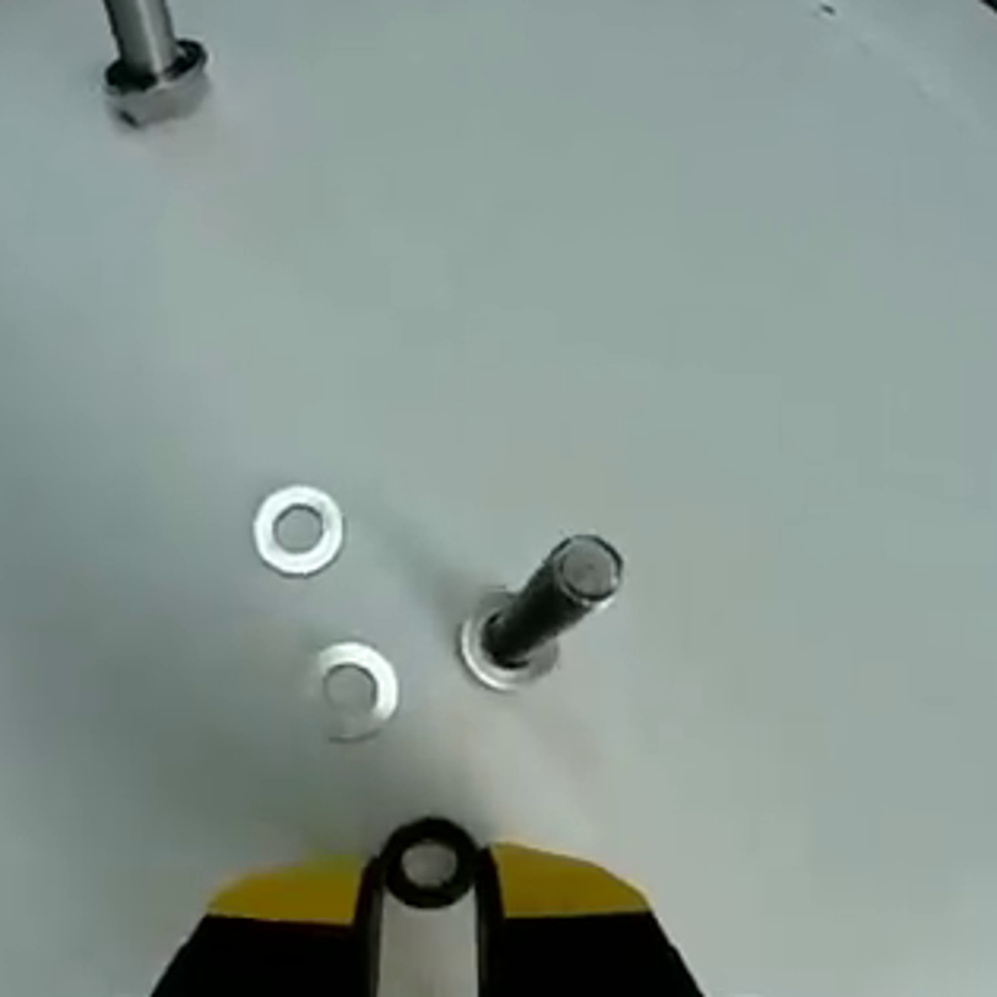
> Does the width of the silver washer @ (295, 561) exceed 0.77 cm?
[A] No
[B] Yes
B
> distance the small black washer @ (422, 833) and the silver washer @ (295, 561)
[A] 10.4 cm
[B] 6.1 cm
B
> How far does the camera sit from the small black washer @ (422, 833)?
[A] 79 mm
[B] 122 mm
B
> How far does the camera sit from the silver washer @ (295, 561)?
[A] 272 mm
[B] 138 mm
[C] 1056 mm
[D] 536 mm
B
